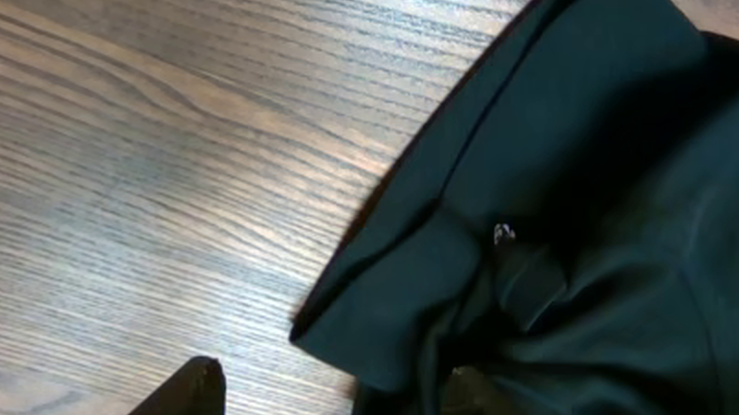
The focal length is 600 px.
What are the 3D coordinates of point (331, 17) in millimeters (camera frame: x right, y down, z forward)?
(-14, -70, 217)

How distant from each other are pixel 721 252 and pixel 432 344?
0.405 ft

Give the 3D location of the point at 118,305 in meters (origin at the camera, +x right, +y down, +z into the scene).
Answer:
(-0.110, 0.043, 0.257)

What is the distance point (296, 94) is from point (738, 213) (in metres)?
0.178

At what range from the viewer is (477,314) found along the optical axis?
0.267 meters

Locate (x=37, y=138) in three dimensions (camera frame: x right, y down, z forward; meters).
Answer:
(-0.127, -0.026, 0.221)

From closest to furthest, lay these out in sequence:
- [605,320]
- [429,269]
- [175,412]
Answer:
1. [175,412]
2. [605,320]
3. [429,269]

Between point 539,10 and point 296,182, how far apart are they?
0.116 metres

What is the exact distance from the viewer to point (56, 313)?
0.834 ft

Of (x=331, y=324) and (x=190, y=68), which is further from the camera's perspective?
(x=331, y=324)

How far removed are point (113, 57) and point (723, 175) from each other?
233mm

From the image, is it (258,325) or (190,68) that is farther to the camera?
(258,325)

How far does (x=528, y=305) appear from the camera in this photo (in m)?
0.233

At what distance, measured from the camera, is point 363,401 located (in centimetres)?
29.4

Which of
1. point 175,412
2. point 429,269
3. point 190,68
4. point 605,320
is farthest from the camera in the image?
point 429,269

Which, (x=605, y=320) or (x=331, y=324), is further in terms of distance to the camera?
(x=331, y=324)

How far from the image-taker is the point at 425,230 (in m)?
0.258

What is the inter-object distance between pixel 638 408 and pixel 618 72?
0.148 metres

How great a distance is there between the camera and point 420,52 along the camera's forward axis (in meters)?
0.228

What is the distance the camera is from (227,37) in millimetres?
215

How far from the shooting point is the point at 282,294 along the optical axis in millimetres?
266

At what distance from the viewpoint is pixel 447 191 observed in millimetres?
253

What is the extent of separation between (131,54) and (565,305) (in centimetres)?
19.2
